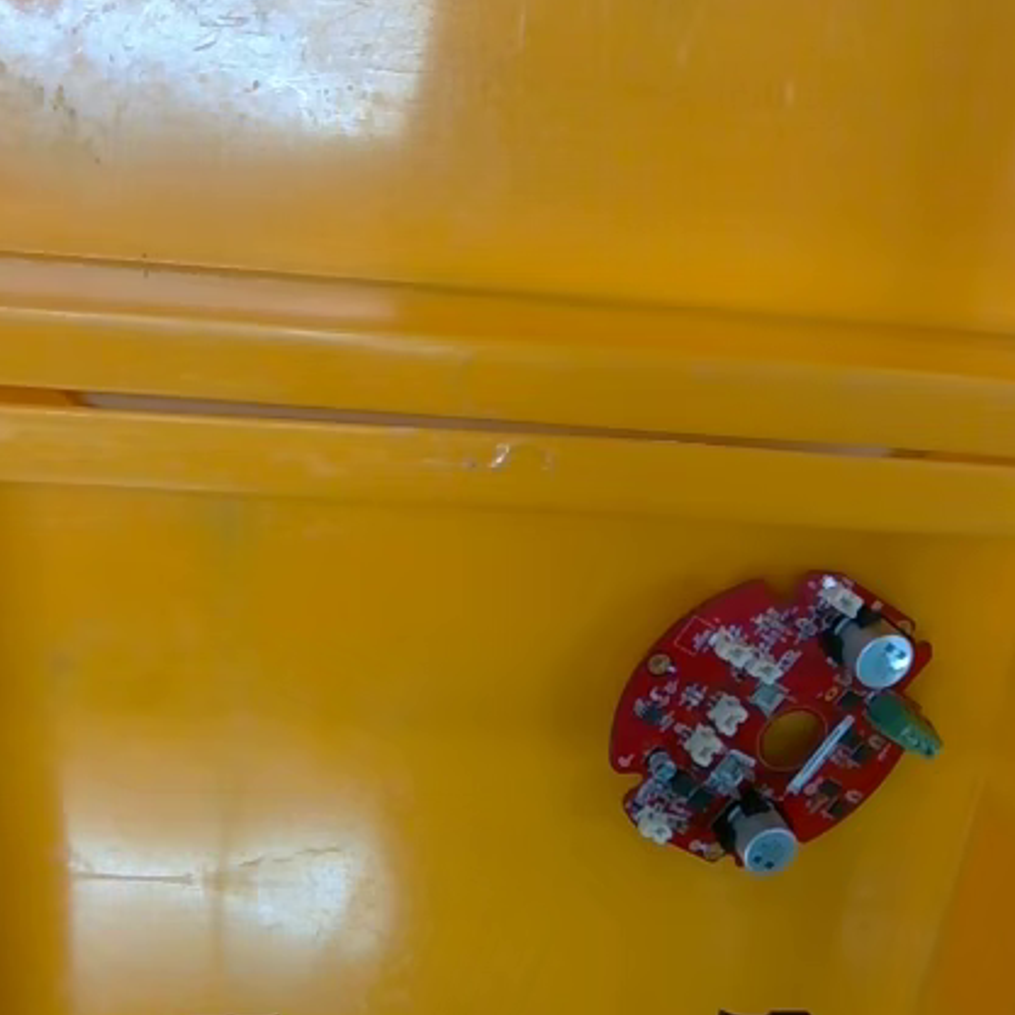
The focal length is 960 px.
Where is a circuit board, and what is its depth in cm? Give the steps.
Location: (711, 711)
Opposite edges: (646, 836), (882, 600)
Size in the image = √((882 - 646)² + (836 - 600)²) = 334 px
Physical size ≈ 9.1 cm
Distance = focal length × physical size / size in the image = 960 × 9.1 / 334 = 26.2 cm
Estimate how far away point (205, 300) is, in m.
0.224
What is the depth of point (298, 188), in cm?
22.2
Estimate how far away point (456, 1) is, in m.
0.211
